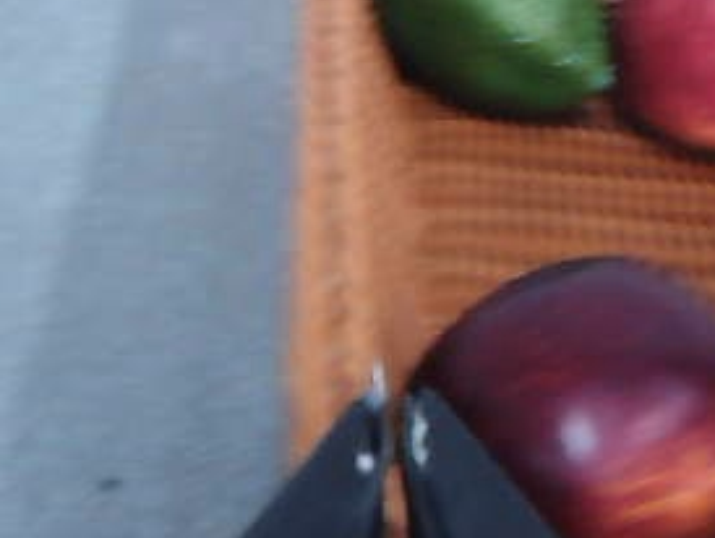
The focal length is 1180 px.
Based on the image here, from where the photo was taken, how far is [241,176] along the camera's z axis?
0.355 metres

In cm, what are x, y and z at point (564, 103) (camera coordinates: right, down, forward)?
(6.3, -5.0, 35.2)

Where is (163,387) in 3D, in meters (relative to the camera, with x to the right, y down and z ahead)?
(-0.046, 0.028, 0.289)

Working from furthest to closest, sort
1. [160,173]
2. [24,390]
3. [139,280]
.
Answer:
1. [160,173]
2. [139,280]
3. [24,390]

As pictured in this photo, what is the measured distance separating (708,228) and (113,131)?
182 millimetres

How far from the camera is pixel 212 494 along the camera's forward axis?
0.267m

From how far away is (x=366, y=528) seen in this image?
3.94 inches

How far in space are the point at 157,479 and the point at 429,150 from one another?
0.135m

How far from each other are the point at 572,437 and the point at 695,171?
18.5cm

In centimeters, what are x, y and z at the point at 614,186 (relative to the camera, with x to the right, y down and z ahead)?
(7.7, -2.5, 35.2)

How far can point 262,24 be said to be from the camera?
1.398 ft

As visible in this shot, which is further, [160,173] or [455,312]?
[160,173]

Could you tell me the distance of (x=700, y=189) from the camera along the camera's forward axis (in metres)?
0.356

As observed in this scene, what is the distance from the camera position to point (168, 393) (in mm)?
288

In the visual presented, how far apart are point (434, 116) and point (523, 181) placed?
0.039 metres

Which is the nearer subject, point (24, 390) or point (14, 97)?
point (24, 390)

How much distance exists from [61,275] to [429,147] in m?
0.113

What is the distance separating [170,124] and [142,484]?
14.1 centimetres

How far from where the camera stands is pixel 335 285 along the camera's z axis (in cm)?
22.3

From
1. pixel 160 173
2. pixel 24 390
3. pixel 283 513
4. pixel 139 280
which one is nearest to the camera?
pixel 283 513

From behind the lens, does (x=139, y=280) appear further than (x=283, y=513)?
Yes

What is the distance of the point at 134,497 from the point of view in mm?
264

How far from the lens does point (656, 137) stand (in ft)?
1.223
